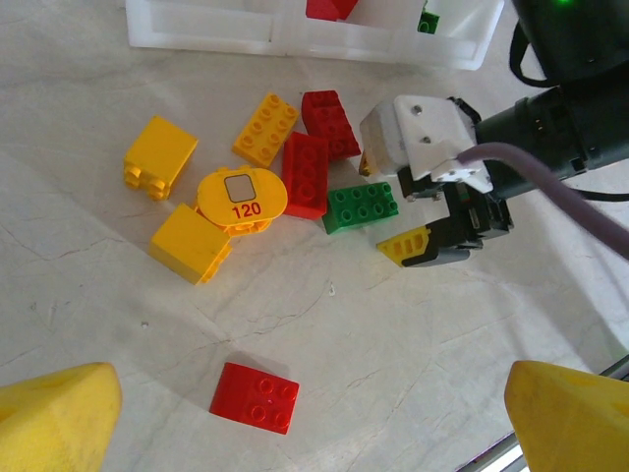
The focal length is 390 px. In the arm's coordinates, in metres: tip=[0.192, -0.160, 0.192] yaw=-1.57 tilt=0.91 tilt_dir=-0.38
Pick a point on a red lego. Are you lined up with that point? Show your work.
Red lego: at (252, 397)
Where the gripper would land if lowered vertically: (188, 386)
Offset right in the image ≈ 0.036 m
Offset up in the image ≈ -0.006 m
Image right, in the arm's axes = (cos(yaw), sin(yaw)) = (cos(-1.57), sin(-1.57)) = (0.001, -1.000)
Image up, in the arm's axes = (-sin(yaw), cos(yaw)) = (1.000, 0.001)
Move = offset right · image right + offset up · image up = 0.036 · (0.001, -1.000) + (-0.006) · (1.000, 0.001) = (-0.006, -0.036) m
Goal = tip + move = (0.192, -0.160) + (-0.006, -0.036) = (0.186, -0.196) m
Length of the move = √((-0.006)² + (-0.036)²) = 0.036 m
Lined up (within 0.02 m)? 0.036 ≥ 0.02, so no
